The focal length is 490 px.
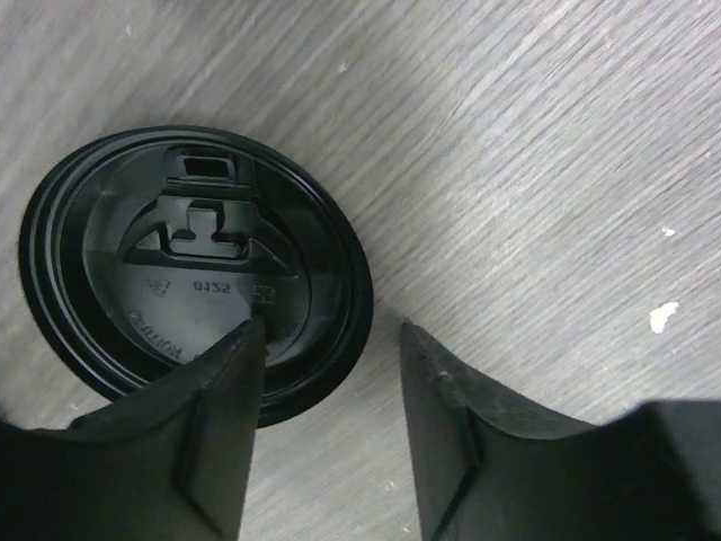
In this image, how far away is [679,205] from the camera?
0.454 ft

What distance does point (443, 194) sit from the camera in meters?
0.14

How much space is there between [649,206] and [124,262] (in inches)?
5.90

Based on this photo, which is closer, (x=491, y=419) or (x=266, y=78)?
(x=491, y=419)

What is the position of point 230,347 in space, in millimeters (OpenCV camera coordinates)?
(-31, 19, 116)

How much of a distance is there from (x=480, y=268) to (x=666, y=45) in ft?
0.24

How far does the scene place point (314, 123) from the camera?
12.9 centimetres

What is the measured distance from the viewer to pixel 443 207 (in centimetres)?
13.8

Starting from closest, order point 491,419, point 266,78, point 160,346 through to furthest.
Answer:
point 491,419
point 266,78
point 160,346

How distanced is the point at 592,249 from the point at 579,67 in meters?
0.05

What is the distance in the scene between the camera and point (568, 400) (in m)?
0.16

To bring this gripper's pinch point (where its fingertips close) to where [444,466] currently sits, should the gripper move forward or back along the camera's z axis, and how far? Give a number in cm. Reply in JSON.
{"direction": "back", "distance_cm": 6.1}

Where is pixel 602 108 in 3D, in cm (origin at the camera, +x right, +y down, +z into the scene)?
(6.3, -4.2, 12.9)

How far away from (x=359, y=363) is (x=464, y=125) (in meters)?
0.08

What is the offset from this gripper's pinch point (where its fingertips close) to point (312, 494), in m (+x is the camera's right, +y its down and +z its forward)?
(-0.008, 0.063, 0.027)

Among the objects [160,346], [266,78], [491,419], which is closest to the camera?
[491,419]

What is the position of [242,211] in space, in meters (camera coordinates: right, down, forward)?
(-0.033, -0.016, 0.133)

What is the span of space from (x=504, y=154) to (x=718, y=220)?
0.212ft

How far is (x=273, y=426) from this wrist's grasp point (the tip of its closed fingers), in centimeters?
4.3

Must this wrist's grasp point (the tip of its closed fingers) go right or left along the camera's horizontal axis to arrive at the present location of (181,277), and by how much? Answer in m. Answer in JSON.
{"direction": "left", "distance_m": 0.043}

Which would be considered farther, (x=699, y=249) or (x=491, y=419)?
(x=699, y=249)

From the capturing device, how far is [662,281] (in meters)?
0.15

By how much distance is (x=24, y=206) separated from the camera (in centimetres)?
13.5

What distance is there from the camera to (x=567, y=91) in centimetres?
12.7

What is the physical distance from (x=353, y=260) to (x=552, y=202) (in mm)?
58

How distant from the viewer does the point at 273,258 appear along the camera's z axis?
138 mm
